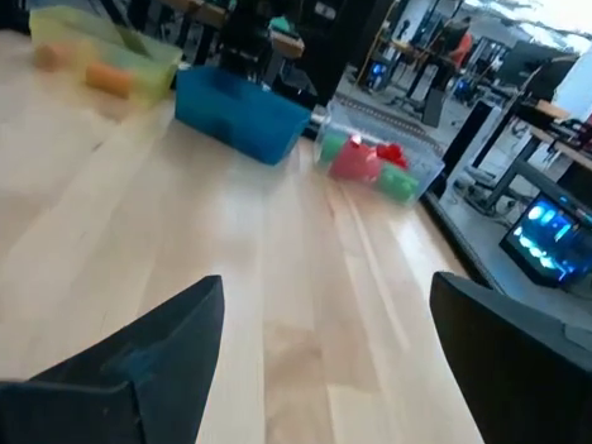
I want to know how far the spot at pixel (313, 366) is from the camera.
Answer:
0.30m
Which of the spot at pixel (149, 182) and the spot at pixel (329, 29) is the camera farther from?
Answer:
the spot at pixel (329, 29)
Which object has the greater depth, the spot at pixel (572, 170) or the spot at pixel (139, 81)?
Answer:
the spot at pixel (572, 170)
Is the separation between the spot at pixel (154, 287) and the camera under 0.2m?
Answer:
nope
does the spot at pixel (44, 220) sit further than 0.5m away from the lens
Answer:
nope
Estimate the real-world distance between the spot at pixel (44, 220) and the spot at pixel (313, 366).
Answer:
0.24m
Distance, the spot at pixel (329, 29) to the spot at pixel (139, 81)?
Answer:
0.27m
